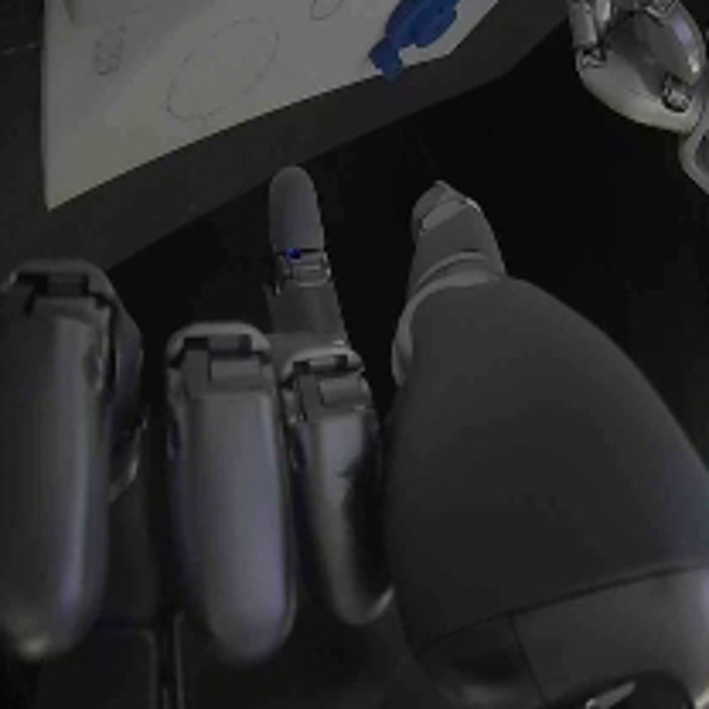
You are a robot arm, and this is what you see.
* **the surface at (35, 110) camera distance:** 14.0 centimeters
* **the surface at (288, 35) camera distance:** 20.9 centimeters
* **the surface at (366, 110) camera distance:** 41.9 centimeters
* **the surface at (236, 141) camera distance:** 29.0 centimeters
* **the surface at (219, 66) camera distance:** 19.3 centimeters
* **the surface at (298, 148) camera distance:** 38.5 centimeters
